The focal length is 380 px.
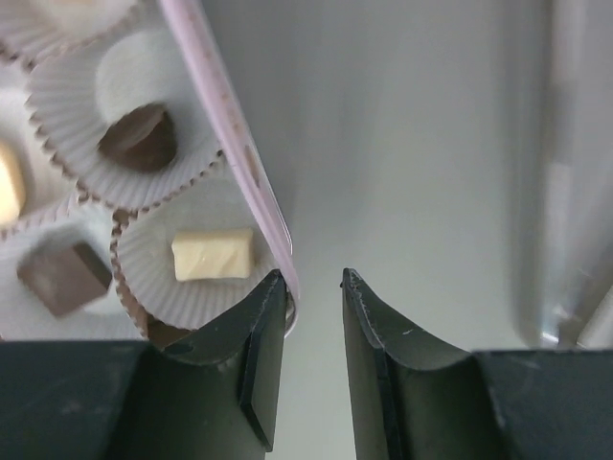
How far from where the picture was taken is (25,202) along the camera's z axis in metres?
0.172

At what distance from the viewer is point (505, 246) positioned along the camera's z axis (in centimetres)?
20.7

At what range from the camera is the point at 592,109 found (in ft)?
0.603

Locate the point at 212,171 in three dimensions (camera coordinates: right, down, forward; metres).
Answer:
(-0.046, -0.027, 0.171)

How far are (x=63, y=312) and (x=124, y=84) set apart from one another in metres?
0.116

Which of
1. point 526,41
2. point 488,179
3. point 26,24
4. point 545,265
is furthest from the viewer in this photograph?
point 545,265

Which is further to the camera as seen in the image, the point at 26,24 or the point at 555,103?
the point at 555,103

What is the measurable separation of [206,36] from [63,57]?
0.196ft

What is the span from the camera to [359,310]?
0.100 meters

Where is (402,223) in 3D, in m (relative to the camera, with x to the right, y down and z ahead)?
(0.048, -0.004, 0.195)

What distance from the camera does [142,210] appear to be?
0.170 m

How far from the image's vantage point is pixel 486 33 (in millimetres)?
166

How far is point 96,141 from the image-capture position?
0.163 metres

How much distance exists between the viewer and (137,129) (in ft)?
0.515

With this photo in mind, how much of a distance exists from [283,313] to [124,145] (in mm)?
100

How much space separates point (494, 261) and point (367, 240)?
0.076 meters

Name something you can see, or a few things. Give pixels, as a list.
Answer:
- pink tin (230,124)

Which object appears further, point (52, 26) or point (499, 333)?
point (499, 333)
